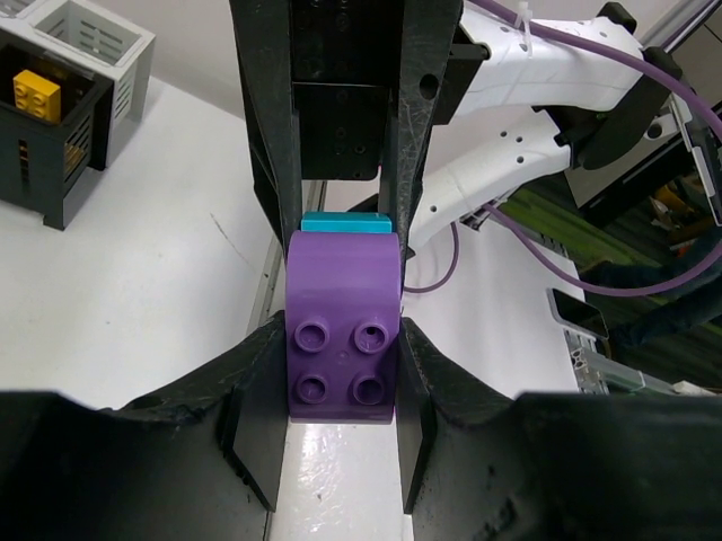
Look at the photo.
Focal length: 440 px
Operator: Give me the range from the camera to the spot at (315, 373). Roughly is fine. Tell me briefly.
Robot: About 12 cm from the camera.
Operator: Guess how far the spot at (416, 335) is from the lens. Roughly is fine. Tell me briefly.
Robot: 12 cm.
Operator: what depth is the spot at (44, 157) at
Roughly is fine. Tell me briefly.
Robot: Around 39 cm.
Operator: Give the depth of the spot at (545, 51) relative to the camera. Roughly is fine. Tell me briefly.
Robot: Maybe 32 cm.
Operator: How far from the camera would you say the spot at (315, 494) is? Roughly is fine. Tell me briefly.
Robot: Approximately 45 cm.
Operator: depth check: the spot at (411, 366) vs the spot at (232, 37), which is farther
Answer in a sentence.
Robot: The spot at (232, 37) is more distant.
Operator: In the actual world, the spot at (411, 366) is how far from the spot at (232, 37)? Roughly is fine. Tell me briefly.
Robot: Approximately 70 cm.
Operator: Can you estimate how far the spot at (545, 51) is from the spot at (315, 494)? Roughly is fine. Answer in a sentence.
Robot: I'd say 45 cm.
